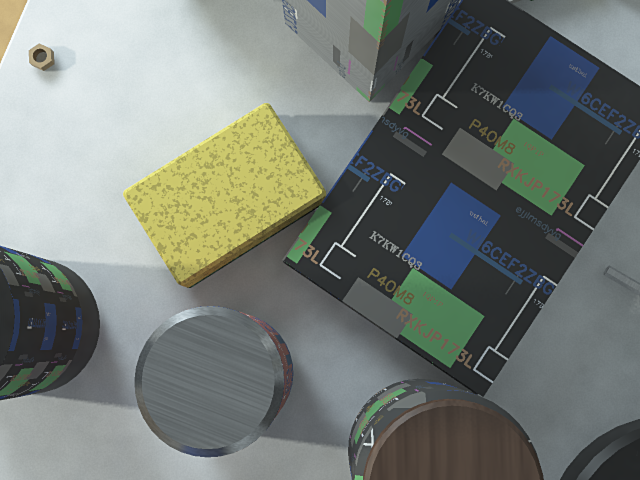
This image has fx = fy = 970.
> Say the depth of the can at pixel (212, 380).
42.2 cm
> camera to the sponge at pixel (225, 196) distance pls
52.2 cm
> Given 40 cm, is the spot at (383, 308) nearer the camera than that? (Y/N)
N
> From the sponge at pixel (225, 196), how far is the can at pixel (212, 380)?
13.2 cm
